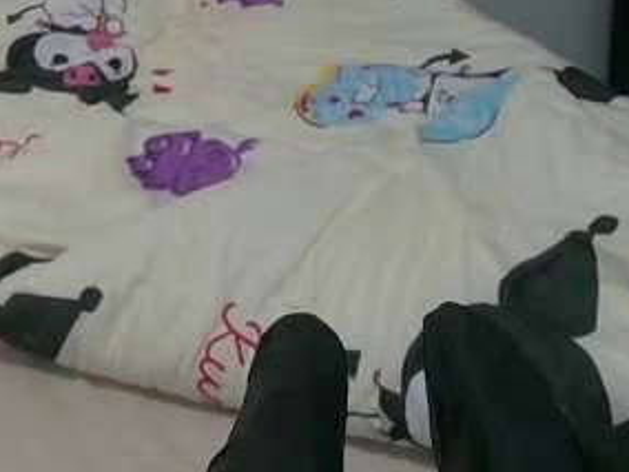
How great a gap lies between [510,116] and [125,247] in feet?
0.989

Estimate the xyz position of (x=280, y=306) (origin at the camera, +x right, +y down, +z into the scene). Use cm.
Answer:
(-2.4, 4.9, 62.1)

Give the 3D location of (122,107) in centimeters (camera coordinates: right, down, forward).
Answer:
(-19.8, -13.2, 93.3)

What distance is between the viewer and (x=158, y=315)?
0.642 metres

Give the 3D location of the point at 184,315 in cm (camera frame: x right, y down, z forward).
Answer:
(-9.2, 5.7, 63.7)

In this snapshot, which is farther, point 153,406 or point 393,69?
point 393,69

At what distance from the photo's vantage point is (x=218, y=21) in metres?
1.051

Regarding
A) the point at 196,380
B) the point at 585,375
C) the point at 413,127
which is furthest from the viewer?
the point at 413,127

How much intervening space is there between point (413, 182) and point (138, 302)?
0.220 metres

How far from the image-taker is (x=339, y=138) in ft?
2.712

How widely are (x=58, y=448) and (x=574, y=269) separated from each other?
1.233 ft

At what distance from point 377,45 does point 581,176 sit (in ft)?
1.296

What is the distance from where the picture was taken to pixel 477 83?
2.854 ft

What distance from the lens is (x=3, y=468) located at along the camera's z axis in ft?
2.079

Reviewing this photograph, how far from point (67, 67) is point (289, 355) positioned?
3.178 ft

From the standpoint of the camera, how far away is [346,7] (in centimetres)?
102.4

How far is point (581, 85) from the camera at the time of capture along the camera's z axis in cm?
82.9

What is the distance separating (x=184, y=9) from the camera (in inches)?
42.07

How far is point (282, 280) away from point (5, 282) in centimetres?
21.5

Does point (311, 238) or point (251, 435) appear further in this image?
point (311, 238)

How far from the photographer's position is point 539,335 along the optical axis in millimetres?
549

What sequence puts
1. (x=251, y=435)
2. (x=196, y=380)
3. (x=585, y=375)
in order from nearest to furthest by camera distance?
(x=251, y=435), (x=585, y=375), (x=196, y=380)

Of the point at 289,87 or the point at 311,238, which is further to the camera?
the point at 289,87
